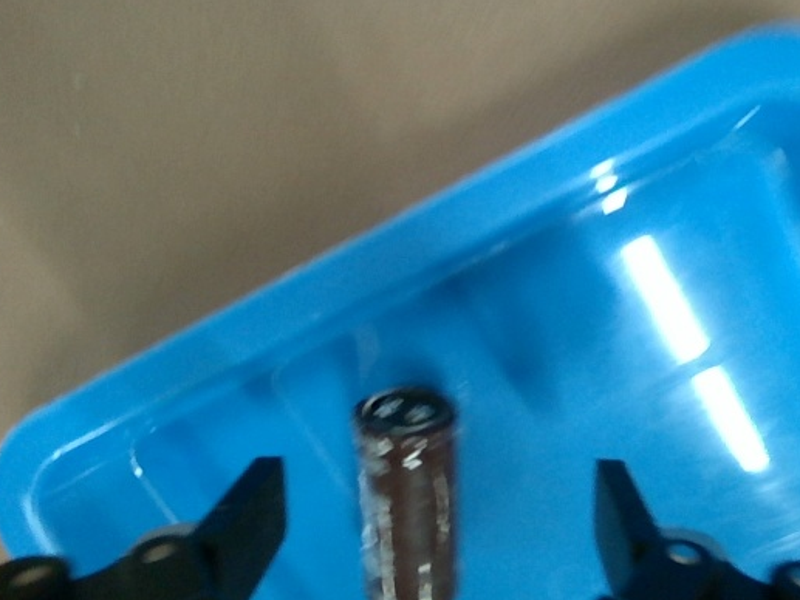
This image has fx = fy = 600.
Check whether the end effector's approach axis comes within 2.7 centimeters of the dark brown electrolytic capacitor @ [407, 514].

Yes.

